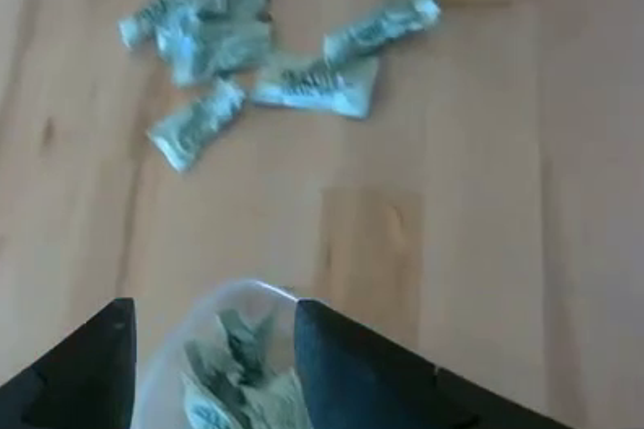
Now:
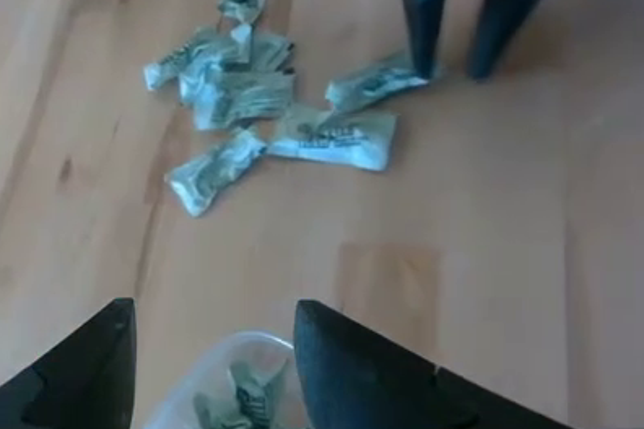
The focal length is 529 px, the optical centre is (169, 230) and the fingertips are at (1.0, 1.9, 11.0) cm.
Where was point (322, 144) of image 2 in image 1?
[306, 91]
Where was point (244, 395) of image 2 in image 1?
[236, 342]
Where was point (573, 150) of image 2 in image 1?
[550, 86]
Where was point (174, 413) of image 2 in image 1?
[169, 361]
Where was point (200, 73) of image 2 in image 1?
[178, 26]
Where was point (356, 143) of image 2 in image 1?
[339, 91]
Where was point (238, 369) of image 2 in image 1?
[228, 317]
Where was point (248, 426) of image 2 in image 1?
[241, 371]
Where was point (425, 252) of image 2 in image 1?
[409, 196]
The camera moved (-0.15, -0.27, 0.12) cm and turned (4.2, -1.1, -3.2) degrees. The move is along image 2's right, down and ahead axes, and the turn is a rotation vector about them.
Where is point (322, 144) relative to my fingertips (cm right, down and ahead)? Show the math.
Match in image 1: (306, 91)
Lens distortion: small
Without the rotation = (306, 91) rotated by (-4.2, 1.1, 3.2) degrees = (321, 139)
Shift in y = 139 − 144 = -5 px, too small to triangulate
Depth ≈ 26.2 cm
Right of the camera = (x − centre x) × depth / focal length = (322 − 169) × 26.2 / 529 = 7.6 cm
Down from the camera = (y − centre y) × depth / focal length = (144 − 230) × 26.2 / 529 = -4.3 cm
Offset = (right, down, depth) − fingertips = (7.6, -4.3, 26.2) − (1.0, 1.9, 11.0) = (6.6, -6.2, 15.2) cm
Between the fingers? no
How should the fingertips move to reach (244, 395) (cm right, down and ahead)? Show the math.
Match in image 1: (236, 342)
Lens distortion: small
Without the rotation = (236, 342) rotated by (-4.2, 1.1, 3.2) degrees = (240, 388)
Shift in y = 388 − 395 = -7 px, too small to triangulate
Depth ≈ 19.4 cm
Right of the camera = (x − centre x) × depth / focal length = (244 − 169) × 19.4 / 529 = 2.8 cm
Down from the camera = (y − centre y) × depth / focal length = (395 − 230) × 19.4 / 529 = 6.1 cm
Offset = (right, down, depth) − fingertips = (2.8, 6.1, 19.4) − (1.0, 1.9, 11.0) = (1.8, 4.2, 8.4) cm
Between the fingers? no
